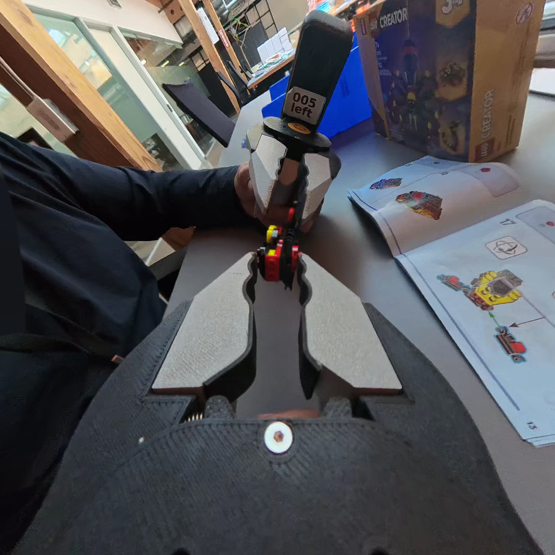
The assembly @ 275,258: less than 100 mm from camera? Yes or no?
No.
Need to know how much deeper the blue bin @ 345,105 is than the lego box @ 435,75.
199 mm.
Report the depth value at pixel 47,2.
2573 mm.
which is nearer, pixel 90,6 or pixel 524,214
Pixel 524,214.
